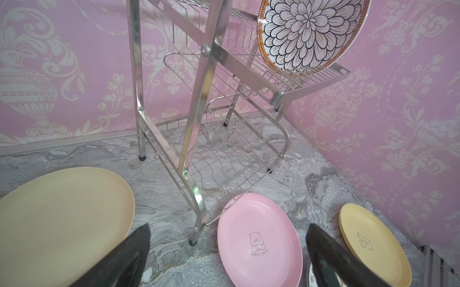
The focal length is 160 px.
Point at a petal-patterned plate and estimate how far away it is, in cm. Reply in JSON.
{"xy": [307, 31], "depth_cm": 25.3}
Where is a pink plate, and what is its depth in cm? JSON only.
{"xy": [257, 239], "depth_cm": 37.8}
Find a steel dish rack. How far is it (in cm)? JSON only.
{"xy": [205, 151], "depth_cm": 50.4}
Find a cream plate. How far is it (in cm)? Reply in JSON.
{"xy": [67, 214], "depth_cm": 28.7}
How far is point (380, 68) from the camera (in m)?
0.570
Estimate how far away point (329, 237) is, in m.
0.080
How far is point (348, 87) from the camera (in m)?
0.651
